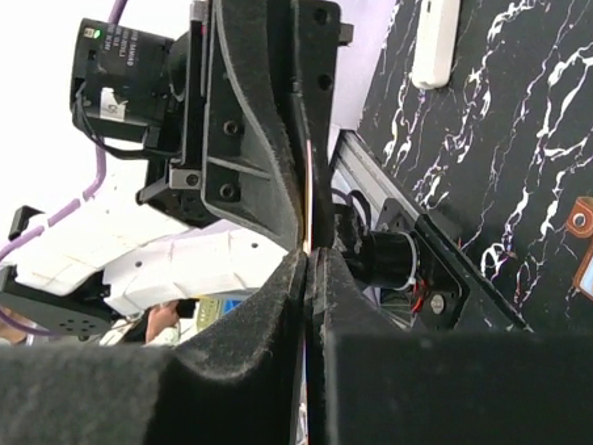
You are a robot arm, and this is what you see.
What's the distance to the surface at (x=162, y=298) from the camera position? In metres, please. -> 0.524 m.
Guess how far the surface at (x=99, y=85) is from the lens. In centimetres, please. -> 28.8 cm.
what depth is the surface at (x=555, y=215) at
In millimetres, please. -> 385 mm.
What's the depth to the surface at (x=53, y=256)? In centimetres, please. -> 45.2 cm.
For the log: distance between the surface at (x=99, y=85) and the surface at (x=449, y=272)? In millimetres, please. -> 359 mm.
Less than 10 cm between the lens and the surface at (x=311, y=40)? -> No.
